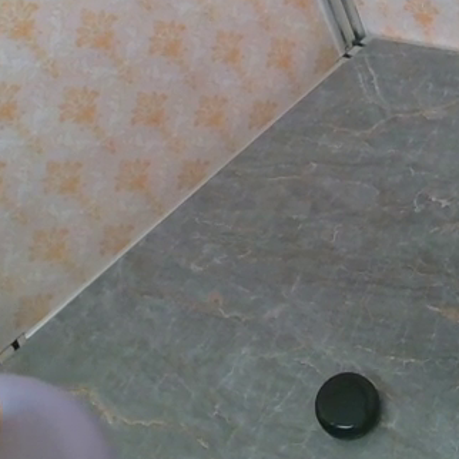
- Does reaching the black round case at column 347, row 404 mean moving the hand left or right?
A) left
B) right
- B
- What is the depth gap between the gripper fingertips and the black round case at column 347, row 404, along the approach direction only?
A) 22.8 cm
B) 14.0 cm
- A
